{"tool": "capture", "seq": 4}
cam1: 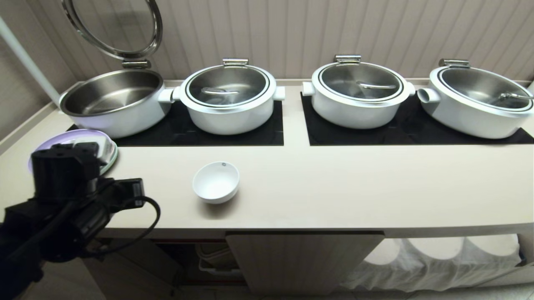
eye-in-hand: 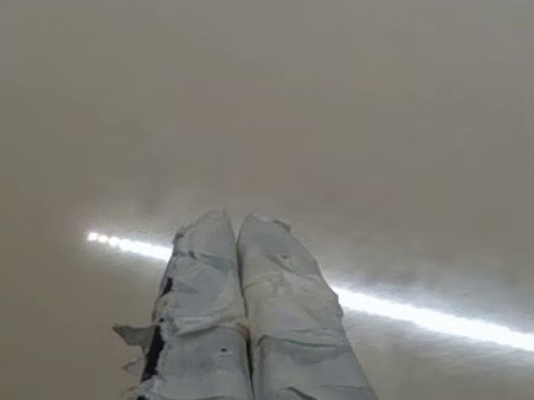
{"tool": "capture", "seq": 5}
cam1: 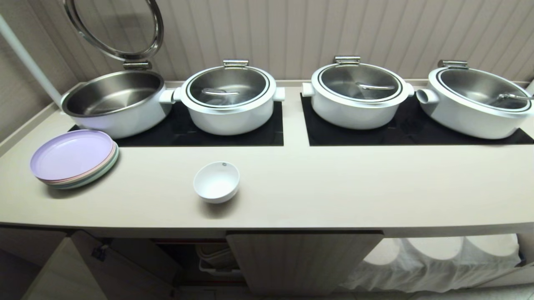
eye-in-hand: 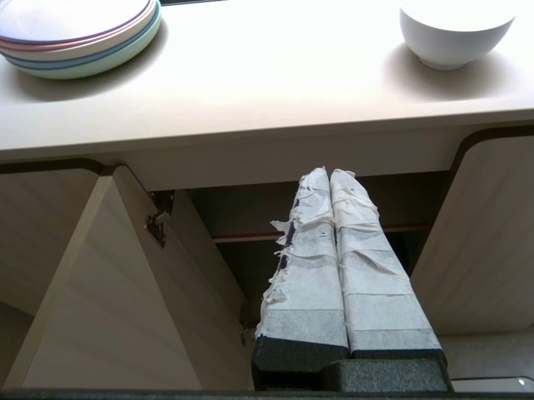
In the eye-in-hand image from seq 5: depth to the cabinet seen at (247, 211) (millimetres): 830
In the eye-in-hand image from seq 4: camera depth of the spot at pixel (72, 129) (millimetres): 278
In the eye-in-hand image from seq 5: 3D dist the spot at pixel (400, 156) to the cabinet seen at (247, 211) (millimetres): 471
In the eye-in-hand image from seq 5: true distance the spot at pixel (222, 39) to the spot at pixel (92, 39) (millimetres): 152
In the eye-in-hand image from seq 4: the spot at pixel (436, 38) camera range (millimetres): 289
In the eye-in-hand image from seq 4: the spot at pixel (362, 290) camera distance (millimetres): 254
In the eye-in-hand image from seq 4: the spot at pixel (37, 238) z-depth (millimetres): 263
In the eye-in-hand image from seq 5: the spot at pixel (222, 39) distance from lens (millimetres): 478
